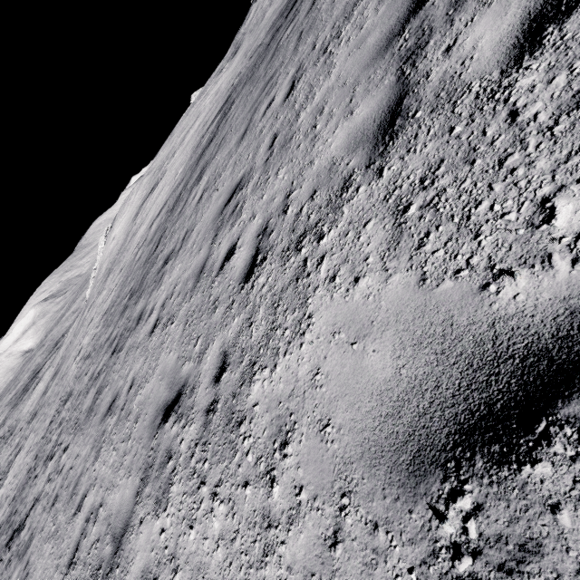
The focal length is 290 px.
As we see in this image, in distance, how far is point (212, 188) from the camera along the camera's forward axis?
7902mm

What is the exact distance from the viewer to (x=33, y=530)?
27.7ft

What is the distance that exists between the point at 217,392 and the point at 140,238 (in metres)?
17.7

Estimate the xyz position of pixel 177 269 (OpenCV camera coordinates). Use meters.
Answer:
(-2.84, -0.51, 7.30)

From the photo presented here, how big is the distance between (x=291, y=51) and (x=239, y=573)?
957 centimetres

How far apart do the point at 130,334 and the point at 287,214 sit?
288 inches

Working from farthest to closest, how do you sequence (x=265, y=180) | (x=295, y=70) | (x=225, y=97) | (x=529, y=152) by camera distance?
(x=225, y=97)
(x=295, y=70)
(x=265, y=180)
(x=529, y=152)

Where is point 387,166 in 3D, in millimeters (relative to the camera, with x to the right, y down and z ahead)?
(838, -1064, 2494)

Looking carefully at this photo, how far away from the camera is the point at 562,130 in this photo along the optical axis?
5.02 ft

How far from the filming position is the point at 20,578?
730 cm

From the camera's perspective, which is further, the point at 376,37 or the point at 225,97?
the point at 225,97

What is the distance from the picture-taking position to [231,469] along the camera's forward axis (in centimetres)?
257

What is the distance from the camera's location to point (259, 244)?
13.0 ft

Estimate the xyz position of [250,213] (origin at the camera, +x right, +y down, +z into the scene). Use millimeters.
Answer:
(-642, -1247, 4723)

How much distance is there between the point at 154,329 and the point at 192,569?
5041mm

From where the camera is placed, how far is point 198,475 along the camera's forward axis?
2.93 meters

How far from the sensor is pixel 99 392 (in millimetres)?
8875

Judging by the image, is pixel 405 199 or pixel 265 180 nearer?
pixel 405 199

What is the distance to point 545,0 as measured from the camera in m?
1.91

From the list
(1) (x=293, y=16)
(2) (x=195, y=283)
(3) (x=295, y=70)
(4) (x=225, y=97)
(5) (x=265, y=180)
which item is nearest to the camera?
(5) (x=265, y=180)

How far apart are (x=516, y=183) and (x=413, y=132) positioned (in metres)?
1.09

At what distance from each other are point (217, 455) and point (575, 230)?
10.3 feet

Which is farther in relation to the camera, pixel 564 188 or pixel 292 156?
pixel 292 156
